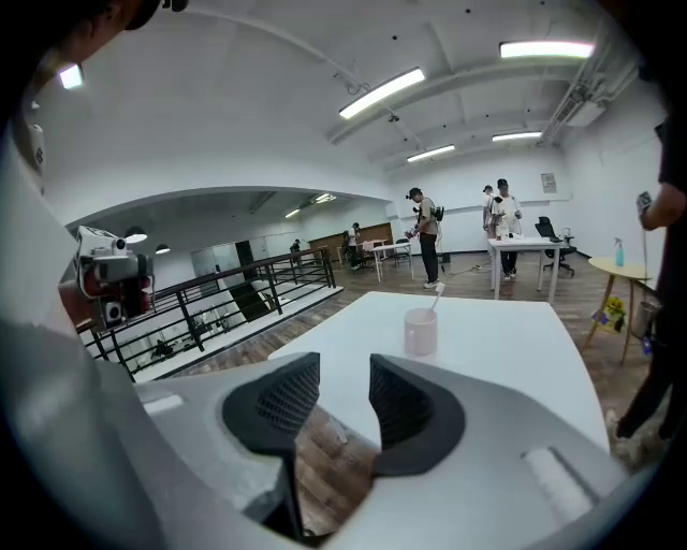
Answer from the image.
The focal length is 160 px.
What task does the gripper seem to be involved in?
It seems to be handling a cup with a toothbrush-like item in it on a table.
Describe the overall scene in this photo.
A wide-angle view from a gripper shows a white table in a large room with white walls and a wooden-look floor. Several people stand around the room near other tables, and a dark railing runs along the left side. Long bright lights hang from the ceiling.
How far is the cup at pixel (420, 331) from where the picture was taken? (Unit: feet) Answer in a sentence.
The depth is 1.1 ft.
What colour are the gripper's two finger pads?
Black
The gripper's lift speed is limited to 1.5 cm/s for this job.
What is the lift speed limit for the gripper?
The lift speed limit is 1.5 cm/s.
